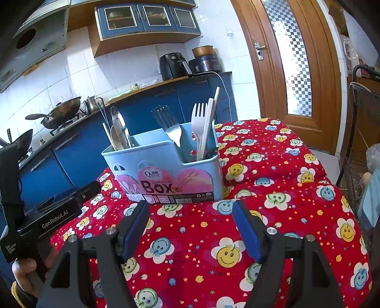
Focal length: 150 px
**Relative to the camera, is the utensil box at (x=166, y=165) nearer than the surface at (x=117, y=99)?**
yes

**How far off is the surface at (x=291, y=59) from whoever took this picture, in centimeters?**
roughly 78.0 cm

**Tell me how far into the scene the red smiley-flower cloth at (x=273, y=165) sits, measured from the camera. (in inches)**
roughly 9.3 in

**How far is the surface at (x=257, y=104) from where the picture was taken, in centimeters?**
roughly 131.2 cm

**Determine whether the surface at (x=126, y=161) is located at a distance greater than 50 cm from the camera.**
no

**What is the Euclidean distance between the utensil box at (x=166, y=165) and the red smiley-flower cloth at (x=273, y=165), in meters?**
roughly 0.189 m

